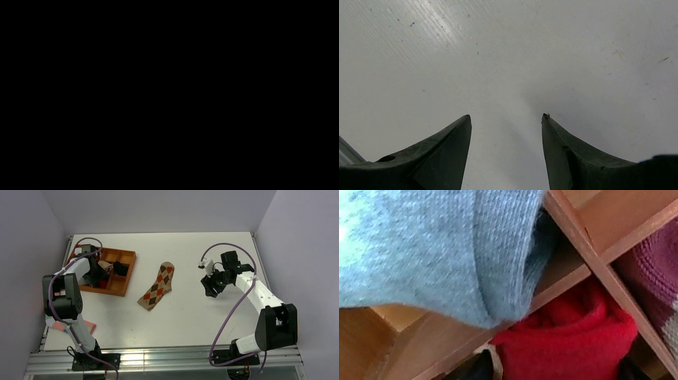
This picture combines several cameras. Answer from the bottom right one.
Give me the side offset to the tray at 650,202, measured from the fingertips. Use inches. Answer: Right: 1.2 inches
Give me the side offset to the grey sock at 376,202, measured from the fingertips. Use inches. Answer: Left: 1.6 inches
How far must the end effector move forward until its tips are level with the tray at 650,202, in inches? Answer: 0.7 inches
